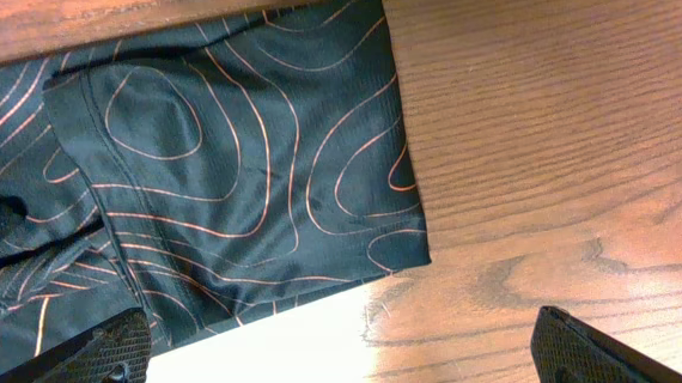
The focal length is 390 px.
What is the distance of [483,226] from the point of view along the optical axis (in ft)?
0.808

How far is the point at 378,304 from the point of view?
25.0 cm

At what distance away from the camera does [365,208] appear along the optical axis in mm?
211

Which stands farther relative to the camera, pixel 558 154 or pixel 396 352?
pixel 396 352

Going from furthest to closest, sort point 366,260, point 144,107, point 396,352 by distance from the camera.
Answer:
point 396,352, point 366,260, point 144,107

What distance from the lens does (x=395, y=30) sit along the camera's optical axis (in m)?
0.205

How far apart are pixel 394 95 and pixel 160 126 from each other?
11.0 centimetres

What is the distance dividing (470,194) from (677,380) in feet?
0.589

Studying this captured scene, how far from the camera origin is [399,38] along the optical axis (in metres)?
0.206

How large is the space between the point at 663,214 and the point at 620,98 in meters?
0.094

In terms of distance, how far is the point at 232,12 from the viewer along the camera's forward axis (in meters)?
0.191

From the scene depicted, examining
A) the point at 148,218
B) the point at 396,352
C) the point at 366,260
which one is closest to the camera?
the point at 148,218

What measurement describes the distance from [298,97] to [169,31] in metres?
0.071

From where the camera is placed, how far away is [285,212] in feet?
0.677

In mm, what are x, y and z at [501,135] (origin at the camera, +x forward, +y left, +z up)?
(231, -96, 33)

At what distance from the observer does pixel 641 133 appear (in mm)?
246

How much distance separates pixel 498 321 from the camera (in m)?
0.269

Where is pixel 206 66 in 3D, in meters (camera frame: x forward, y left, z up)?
(0.181, 0.063, 0.058)

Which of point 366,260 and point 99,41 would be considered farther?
point 366,260

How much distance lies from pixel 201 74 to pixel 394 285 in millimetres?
165

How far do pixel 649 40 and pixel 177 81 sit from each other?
265mm

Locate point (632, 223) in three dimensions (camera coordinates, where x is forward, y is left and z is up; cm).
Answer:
(26.5, -20.0, -2.2)
